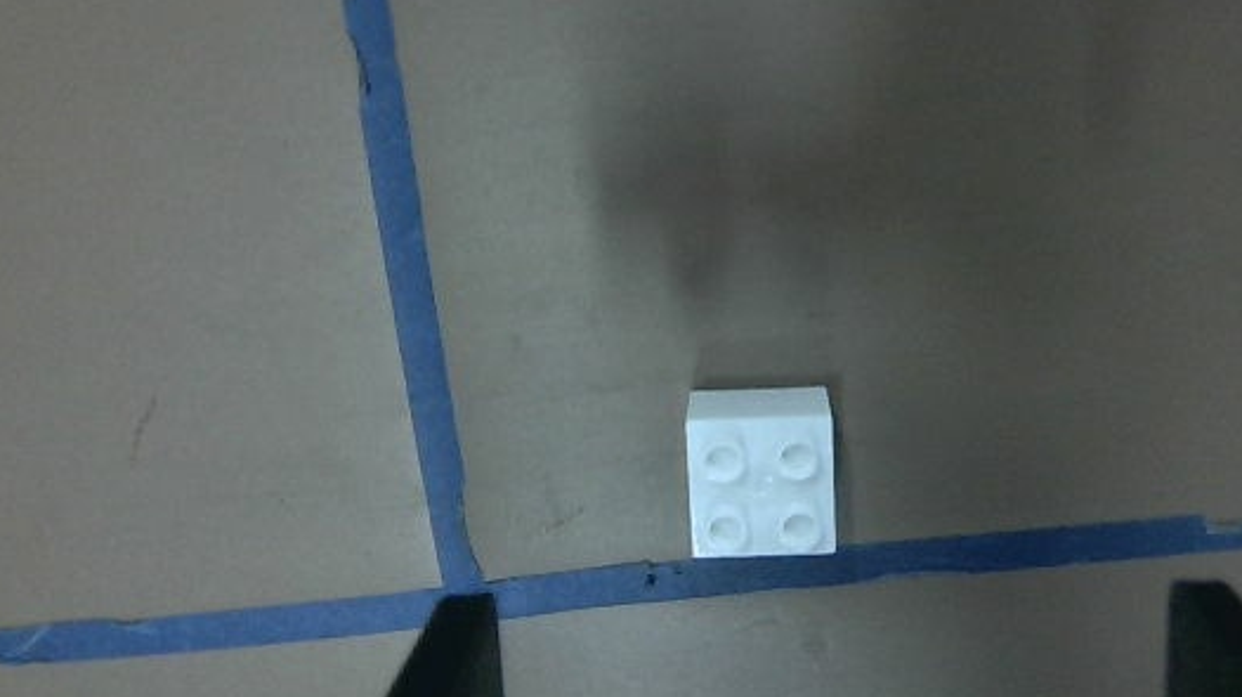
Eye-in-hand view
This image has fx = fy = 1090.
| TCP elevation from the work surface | 7 centimetres. |
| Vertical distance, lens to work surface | 22 centimetres. |
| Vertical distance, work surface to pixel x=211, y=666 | 0 centimetres. |
